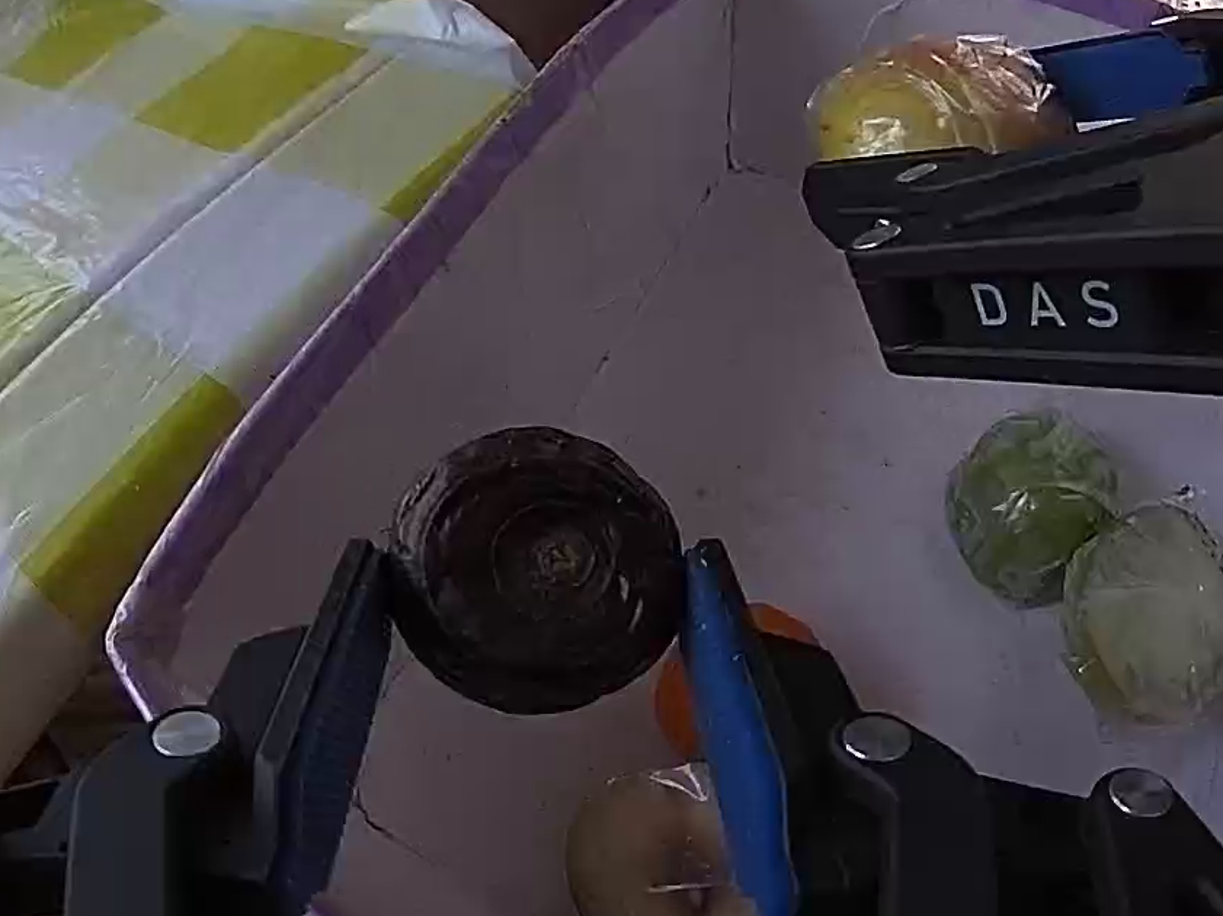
Carrying the pale wrapped fruit at pixel (665, 881) to the purple-edged white box at pixel (389, 285) means a horizontal move to the left in the frame.
toward the pale wrapped fruit at pixel (665, 881), the camera-relative depth direction for the dark ridged round fruit at pixel (537, 569): farther
the dark ridged round fruit at pixel (537, 569) is the destination; in depth from the camera, the purple-edged white box at pixel (389, 285) goes closer
For the pale wrapped fruit at pixel (665, 881) versus the dark ridged round fruit at pixel (537, 569) in the camera frame, the vertical direction is down.
Looking at the image, the dark ridged round fruit at pixel (537, 569) is positioned relative to the purple-edged white box at pixel (389, 285) in this vertical direction: down.
